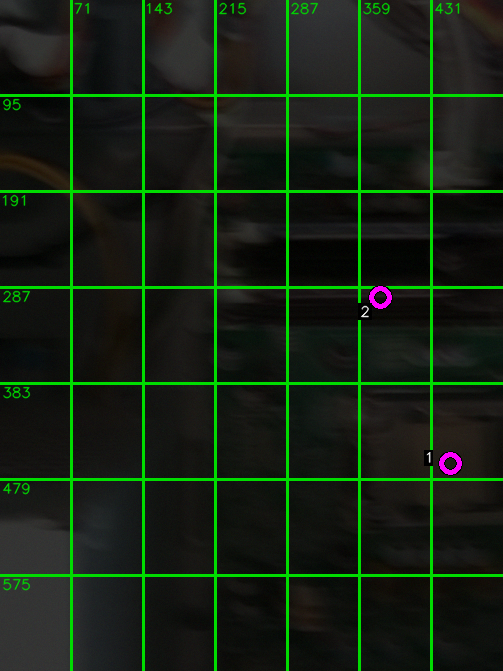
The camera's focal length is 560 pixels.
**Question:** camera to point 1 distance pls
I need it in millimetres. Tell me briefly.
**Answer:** Point 1 appears at a camera distance of 207mm.

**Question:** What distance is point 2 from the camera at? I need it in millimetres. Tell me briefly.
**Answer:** In camera coordinates, point 2 has a depth of 204mm.

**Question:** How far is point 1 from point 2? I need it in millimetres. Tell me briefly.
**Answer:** The distance of point 1 from point 2 is about 67mm.

